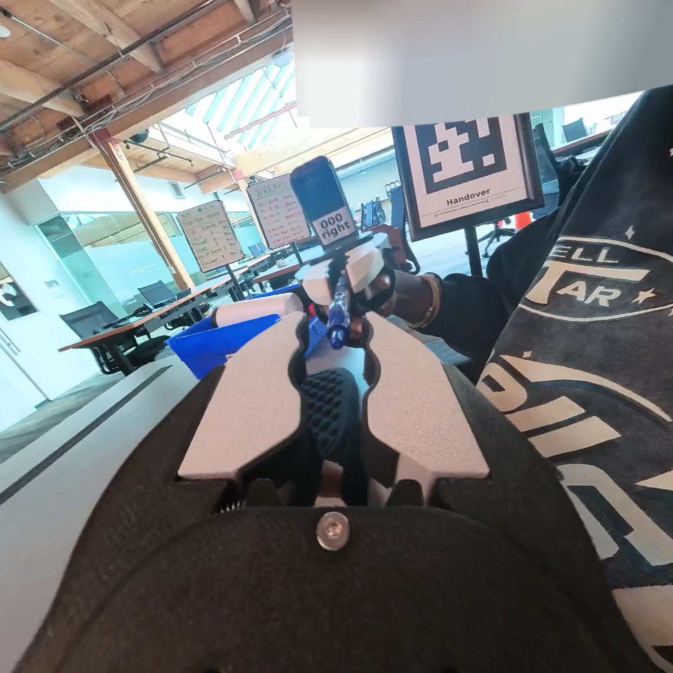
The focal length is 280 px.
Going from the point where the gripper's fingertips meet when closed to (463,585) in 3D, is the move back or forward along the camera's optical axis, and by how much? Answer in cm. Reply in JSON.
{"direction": "back", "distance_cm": 10.0}

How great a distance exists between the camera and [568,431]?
172 millimetres

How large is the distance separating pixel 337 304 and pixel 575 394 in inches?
6.57

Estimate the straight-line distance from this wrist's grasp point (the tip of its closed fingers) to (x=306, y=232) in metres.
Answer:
1.521

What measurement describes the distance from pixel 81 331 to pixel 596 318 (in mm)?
3495

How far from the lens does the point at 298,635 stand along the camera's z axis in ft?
0.127

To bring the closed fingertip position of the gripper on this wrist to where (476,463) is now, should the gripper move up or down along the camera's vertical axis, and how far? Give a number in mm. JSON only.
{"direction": "down", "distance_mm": 38}

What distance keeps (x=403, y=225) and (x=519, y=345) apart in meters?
2.038

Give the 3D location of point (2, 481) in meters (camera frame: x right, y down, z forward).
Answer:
(-0.564, 0.245, 0.477)

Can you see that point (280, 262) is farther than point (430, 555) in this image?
Yes

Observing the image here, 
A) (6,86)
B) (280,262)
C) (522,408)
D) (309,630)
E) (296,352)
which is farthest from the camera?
(6,86)

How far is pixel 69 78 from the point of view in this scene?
11.156 feet

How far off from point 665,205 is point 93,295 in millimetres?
6515

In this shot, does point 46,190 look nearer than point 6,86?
No

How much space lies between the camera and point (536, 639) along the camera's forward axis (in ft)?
0.126

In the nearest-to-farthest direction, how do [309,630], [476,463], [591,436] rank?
[309,630]
[476,463]
[591,436]

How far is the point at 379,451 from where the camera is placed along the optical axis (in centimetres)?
7.0

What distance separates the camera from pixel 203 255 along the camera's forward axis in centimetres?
154.4

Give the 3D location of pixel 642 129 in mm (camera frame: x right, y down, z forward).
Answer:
(214, -144, 197)

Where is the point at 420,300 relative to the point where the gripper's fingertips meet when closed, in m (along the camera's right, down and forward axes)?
(0.105, -0.035, 0.207)

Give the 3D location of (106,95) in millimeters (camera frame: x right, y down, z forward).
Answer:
(-2996, -3137, 3670)

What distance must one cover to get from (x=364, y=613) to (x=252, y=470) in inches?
1.33

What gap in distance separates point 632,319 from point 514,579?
197 mm

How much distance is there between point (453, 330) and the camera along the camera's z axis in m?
0.375

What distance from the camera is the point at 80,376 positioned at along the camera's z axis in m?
4.504

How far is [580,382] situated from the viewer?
182 millimetres

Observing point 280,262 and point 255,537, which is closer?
point 255,537
